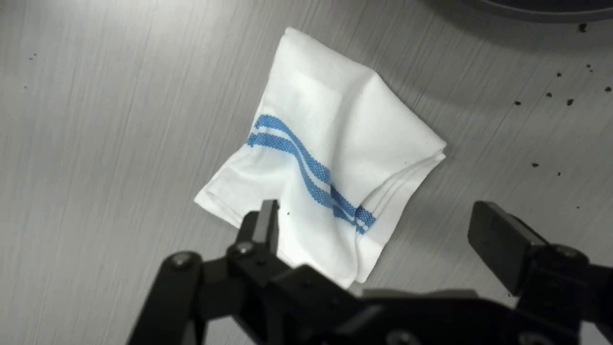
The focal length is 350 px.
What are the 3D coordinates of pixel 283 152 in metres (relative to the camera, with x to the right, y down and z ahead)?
(-0.019, -0.016, 0.263)

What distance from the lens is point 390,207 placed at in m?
0.276

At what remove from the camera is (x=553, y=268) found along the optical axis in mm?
108

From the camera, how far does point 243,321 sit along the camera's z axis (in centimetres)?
11.4

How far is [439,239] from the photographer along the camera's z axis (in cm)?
30.0

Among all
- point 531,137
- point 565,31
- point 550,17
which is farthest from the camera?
point 531,137

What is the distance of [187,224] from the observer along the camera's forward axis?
11.99 inches

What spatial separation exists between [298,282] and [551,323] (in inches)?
2.30

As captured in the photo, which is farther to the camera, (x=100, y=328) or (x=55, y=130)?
(x=100, y=328)

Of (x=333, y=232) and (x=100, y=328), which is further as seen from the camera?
(x=100, y=328)

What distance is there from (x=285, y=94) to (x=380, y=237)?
0.448ft

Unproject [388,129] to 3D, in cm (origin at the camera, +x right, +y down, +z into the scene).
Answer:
(5.8, -3.2, 25.2)

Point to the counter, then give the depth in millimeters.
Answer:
(120, 168), 288 millimeters

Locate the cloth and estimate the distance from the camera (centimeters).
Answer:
(321, 153), 25.0 centimeters

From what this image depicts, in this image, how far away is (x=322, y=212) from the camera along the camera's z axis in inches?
10.54

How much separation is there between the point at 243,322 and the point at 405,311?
2.11 inches

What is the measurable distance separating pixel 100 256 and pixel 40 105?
0.136m

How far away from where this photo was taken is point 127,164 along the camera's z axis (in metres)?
0.287

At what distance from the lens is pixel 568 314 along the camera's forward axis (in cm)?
8.3
